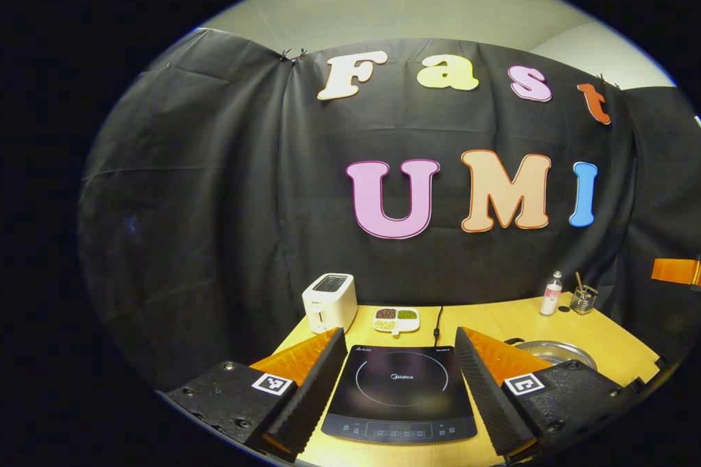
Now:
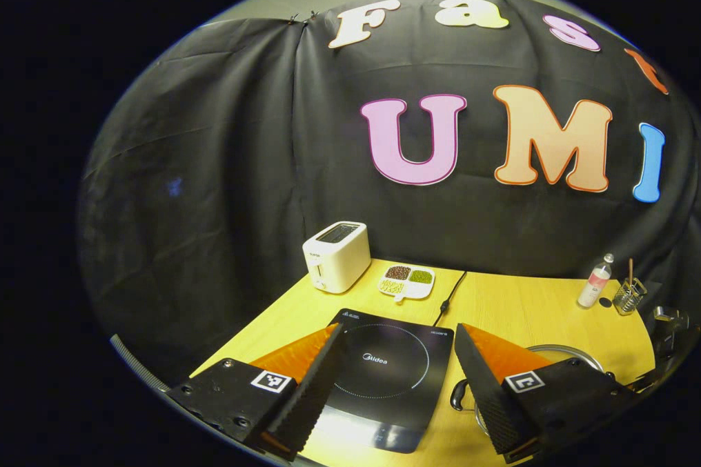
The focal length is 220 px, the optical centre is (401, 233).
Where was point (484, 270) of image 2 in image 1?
[456, 303]
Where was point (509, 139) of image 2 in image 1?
[472, 196]
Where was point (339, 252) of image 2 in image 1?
[339, 299]
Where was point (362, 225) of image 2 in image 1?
[350, 276]
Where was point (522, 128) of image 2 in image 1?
[481, 186]
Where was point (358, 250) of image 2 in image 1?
[349, 298]
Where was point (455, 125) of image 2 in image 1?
[430, 186]
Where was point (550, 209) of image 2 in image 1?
[506, 245]
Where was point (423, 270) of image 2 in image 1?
[406, 310]
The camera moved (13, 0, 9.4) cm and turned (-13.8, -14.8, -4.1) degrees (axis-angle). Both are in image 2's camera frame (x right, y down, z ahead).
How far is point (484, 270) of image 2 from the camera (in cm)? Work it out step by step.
Same point in image 1: (456, 303)
Lens distortion: too large to triangulate
Depth by eye ≈ 62.8 cm
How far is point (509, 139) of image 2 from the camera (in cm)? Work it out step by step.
Same point in image 1: (472, 196)
Lens distortion: too large to triangulate
Depth by eye ≈ 44.7 cm
